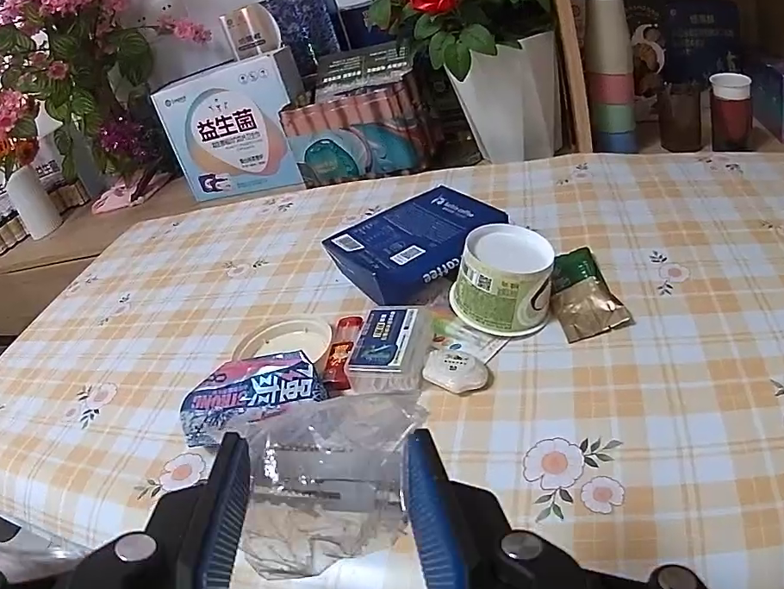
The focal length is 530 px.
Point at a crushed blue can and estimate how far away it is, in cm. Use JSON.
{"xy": [253, 399], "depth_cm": 40.5}
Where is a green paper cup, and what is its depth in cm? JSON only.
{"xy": [503, 283], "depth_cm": 37.3}
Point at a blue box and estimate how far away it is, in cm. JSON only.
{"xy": [413, 240], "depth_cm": 49.4}
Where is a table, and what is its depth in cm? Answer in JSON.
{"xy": [714, 369], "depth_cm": 30.4}
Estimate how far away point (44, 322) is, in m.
0.717
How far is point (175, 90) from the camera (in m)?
0.879
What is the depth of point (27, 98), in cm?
110.3
